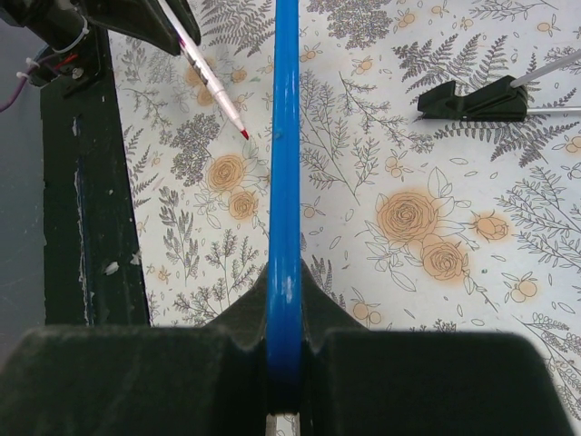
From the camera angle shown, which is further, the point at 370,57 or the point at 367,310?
the point at 370,57

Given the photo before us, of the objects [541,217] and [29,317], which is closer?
[541,217]

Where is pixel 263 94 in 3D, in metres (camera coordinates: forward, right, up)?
(0.357, -0.027, 0.127)

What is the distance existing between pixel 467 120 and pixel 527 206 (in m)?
0.079

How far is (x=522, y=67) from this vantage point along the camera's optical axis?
0.273 meters

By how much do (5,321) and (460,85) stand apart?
50.0 cm

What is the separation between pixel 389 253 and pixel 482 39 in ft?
0.650

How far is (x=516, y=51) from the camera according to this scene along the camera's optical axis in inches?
10.99

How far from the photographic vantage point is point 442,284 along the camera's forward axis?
24.0 centimetres

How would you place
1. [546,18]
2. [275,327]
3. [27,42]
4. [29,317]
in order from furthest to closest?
[27,42] > [29,317] > [546,18] > [275,327]

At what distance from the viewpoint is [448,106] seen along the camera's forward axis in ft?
0.851

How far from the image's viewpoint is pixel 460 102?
10.20 inches

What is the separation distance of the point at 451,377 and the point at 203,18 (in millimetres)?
497

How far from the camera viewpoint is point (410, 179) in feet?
0.897

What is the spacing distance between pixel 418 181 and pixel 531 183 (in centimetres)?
7.4

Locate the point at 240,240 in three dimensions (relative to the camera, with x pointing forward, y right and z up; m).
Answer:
(0.308, -0.044, -0.016)

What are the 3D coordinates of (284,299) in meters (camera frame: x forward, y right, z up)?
(0.084, -0.001, -0.018)

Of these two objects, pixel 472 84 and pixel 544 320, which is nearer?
pixel 544 320

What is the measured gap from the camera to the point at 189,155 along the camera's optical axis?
364mm

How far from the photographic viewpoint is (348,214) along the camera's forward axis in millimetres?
281

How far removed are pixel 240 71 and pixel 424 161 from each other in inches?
8.74

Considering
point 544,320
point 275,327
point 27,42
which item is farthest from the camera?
point 27,42

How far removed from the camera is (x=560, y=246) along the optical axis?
0.224m
